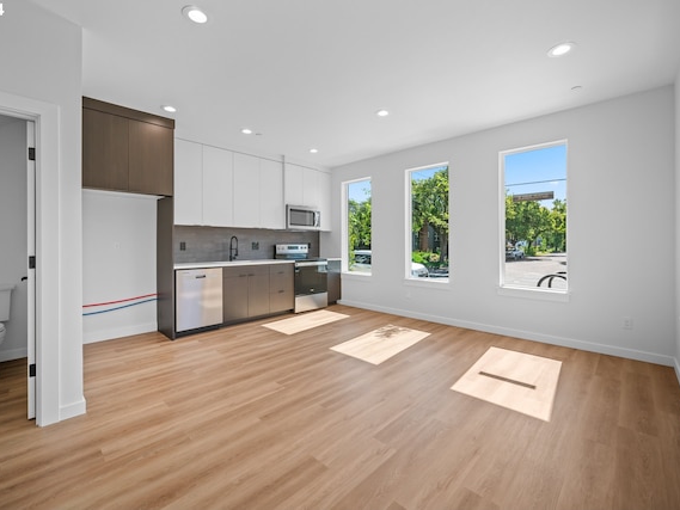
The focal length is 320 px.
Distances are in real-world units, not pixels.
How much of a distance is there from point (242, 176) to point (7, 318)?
3.19 m

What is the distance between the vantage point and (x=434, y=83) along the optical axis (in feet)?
9.80

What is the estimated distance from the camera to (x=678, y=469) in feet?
5.66

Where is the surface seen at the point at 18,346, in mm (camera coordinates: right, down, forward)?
(-3396, 970, 3251)

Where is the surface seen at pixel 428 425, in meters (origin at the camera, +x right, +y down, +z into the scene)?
(0.59, 1.14, 2.13)

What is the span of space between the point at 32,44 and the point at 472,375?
13.5 ft

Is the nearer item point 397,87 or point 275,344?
point 397,87

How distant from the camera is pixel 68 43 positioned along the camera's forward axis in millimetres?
2097

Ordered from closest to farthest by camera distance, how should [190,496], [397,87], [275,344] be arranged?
[190,496] → [397,87] → [275,344]

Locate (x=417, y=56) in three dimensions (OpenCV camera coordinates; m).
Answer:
(0.62, -1.60, 2.57)

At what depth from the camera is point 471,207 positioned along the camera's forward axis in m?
4.40

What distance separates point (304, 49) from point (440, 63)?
1139mm

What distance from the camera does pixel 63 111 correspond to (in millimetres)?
2083

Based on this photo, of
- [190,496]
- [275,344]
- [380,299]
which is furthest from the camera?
[380,299]

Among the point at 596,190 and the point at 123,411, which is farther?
the point at 596,190

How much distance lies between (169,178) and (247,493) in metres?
3.40

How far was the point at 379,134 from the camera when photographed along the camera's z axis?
441cm

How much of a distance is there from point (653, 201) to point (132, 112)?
5421 millimetres

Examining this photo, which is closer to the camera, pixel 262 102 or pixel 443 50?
pixel 443 50

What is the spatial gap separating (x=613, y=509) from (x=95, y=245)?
16.4 ft

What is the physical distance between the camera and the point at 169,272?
13.0ft

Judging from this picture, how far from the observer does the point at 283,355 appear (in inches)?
134

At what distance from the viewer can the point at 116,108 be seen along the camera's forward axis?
326cm
